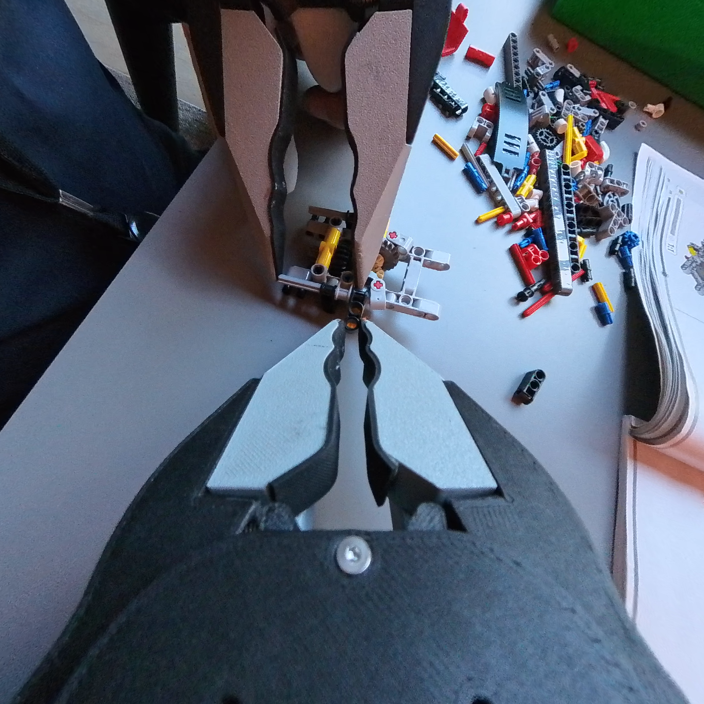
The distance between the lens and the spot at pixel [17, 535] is 12.3cm.
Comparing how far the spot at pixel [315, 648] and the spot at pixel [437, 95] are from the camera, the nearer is the spot at pixel [315, 648].
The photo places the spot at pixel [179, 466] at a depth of 6.8cm.
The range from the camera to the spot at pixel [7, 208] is 14.0cm.
